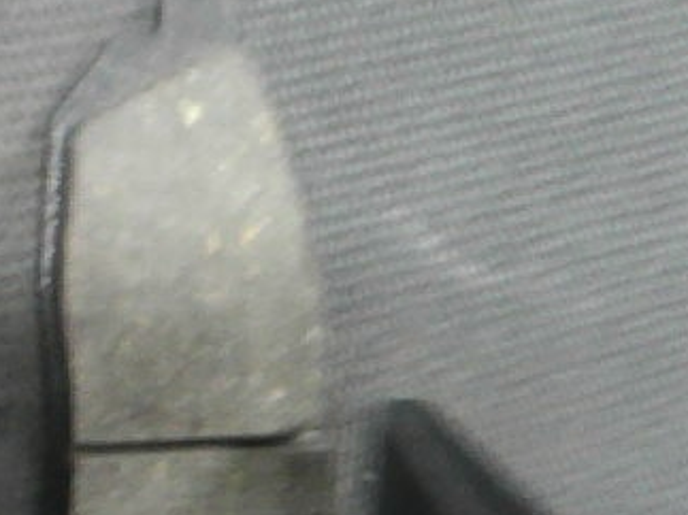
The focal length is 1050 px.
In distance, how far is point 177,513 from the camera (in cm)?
12.8

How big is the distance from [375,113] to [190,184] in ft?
0.136

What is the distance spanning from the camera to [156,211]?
12.6 cm

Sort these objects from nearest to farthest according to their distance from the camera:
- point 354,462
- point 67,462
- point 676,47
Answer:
point 67,462
point 354,462
point 676,47

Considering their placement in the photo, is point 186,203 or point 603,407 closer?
point 186,203

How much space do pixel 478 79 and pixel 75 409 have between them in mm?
85

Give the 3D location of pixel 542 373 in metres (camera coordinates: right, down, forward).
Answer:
(0.031, 0.018, 0.174)

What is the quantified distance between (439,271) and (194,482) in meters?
0.057

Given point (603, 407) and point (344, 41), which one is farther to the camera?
point (603, 407)

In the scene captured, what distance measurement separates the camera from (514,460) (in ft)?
0.564

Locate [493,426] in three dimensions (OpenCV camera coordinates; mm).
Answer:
(23, 26, 170)

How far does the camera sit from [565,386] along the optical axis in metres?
0.176

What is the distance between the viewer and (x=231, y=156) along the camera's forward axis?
13.0 centimetres

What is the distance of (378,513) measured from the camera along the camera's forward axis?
0.117 meters

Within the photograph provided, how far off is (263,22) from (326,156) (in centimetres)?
2.2

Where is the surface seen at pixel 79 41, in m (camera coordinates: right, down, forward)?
(-0.036, -0.030, 0.140)

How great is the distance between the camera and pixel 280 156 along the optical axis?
132 millimetres

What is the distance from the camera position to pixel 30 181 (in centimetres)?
13.7

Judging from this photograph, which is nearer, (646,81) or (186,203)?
(186,203)

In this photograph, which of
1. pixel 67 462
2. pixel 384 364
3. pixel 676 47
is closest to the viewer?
pixel 67 462

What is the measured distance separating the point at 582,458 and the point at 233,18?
9.0cm

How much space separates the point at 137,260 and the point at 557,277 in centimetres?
7.7

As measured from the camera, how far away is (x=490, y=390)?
0.558ft
